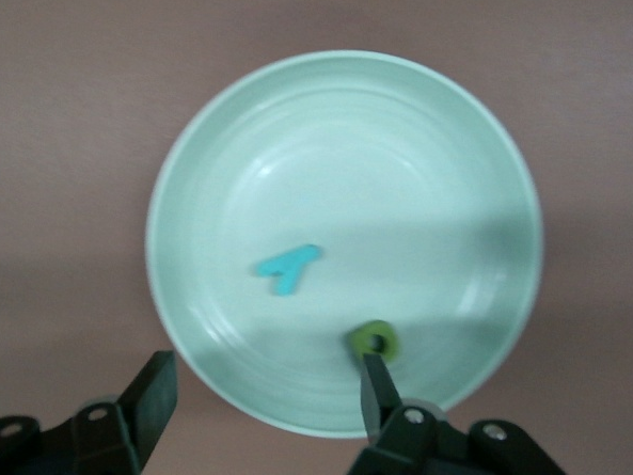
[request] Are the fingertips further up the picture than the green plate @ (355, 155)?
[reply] No
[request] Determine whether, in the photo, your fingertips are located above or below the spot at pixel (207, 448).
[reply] Above
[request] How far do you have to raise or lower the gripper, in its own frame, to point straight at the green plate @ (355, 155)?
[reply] 8.7 cm up
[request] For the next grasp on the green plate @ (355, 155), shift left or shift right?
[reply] Right!
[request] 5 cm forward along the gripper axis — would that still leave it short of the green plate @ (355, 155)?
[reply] yes
